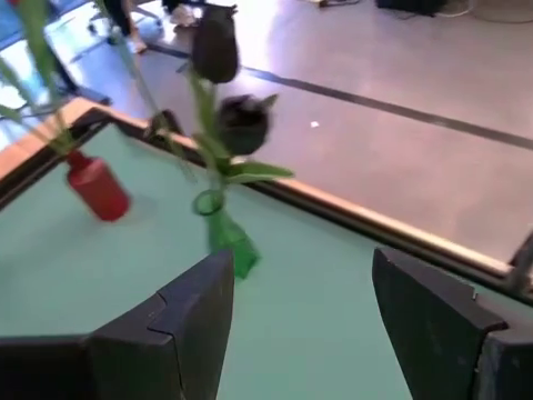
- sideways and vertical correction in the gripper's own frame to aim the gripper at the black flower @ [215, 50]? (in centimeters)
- The sideways and vertical offset from the gripper's axis to the black flower @ [215, 50] is 5.0 centimeters to the left and 6.4 centimeters up.
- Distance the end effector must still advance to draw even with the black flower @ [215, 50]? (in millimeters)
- 148 millimeters or so.
